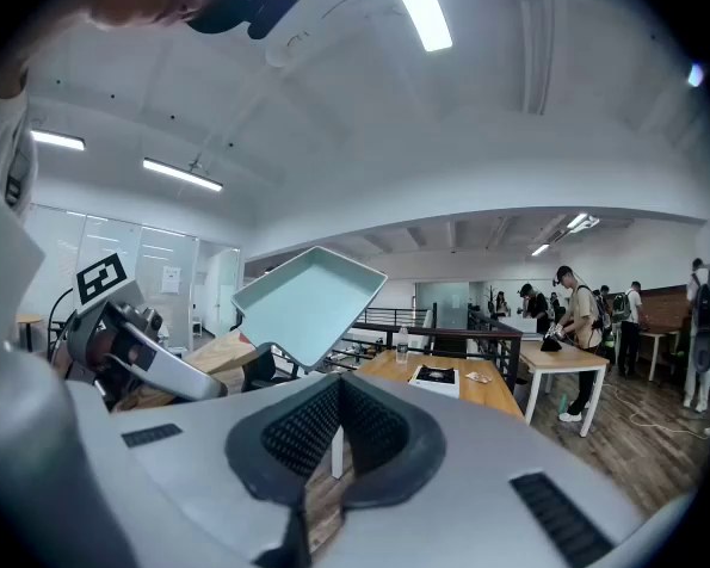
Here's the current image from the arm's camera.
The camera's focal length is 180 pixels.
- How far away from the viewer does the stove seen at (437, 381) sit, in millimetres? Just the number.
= 847
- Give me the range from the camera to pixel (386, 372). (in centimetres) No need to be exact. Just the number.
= 118
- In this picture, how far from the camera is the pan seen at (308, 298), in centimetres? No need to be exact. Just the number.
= 28
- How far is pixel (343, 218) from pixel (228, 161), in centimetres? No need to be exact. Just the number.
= 243
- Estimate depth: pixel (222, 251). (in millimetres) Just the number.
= 3547
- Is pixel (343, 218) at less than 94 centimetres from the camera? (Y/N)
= N
